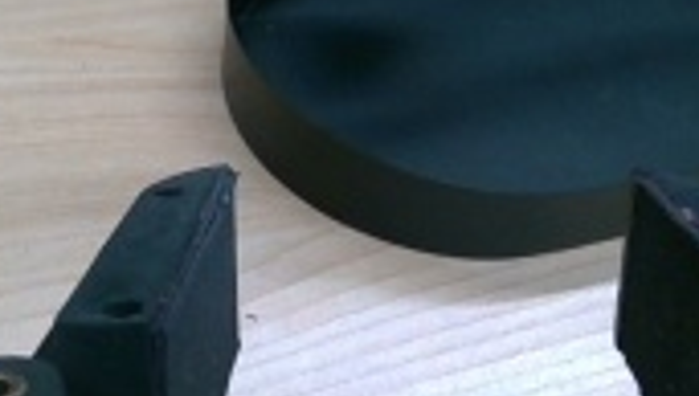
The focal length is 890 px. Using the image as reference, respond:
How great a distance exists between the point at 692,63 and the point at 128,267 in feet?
1.00

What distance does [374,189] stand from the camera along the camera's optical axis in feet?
0.80

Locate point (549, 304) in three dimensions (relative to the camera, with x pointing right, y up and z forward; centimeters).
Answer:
(5.6, -3.0, 25.1)

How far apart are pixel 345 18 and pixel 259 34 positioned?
34mm

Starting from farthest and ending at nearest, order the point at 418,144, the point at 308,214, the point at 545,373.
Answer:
the point at 418,144
the point at 308,214
the point at 545,373

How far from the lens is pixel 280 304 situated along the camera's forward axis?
237mm

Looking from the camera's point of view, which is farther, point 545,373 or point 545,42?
point 545,42

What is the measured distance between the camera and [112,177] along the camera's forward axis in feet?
0.84

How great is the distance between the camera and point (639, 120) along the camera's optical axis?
31.0 cm

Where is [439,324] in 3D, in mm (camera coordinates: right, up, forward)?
(24, -34, 240)

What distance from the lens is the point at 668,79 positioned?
1.081 feet

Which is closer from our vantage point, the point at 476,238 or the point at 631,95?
the point at 476,238

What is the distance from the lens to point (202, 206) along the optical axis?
0.09 metres

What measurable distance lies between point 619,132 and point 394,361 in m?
0.13

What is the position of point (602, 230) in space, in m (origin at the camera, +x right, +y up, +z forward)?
(0.075, -0.010, 0.264)

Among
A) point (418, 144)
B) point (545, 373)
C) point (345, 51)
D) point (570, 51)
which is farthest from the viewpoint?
point (570, 51)

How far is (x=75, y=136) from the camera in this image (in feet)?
0.86

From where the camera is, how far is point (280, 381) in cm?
22.1

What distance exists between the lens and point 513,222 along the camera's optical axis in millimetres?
245

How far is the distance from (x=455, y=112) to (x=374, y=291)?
0.265ft

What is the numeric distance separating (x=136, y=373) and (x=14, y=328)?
161 mm

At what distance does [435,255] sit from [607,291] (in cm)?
5.1

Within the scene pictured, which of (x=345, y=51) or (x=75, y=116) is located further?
(x=345, y=51)
